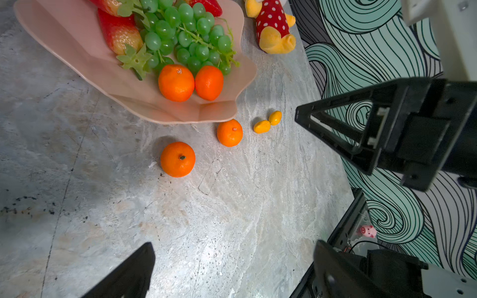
**Which image direction, left or right, takes a centred tool toward the salmon-pink fruit bowl at (62, 24)?
Options: left | right**
left

**Calling sorted(objects, key=lambda o: o.y) on pixel coordinates with y pointing down, which is first, the tangerine at (176, 78) or the strawberry at (118, 28)?
Options: the tangerine | the strawberry**
the strawberry

**With the camera's leftward direction counted as positive, is the sideways correction the gripper needs to line up with the tangerine at (176, 78) positive or negative?
Options: positive | negative**
positive

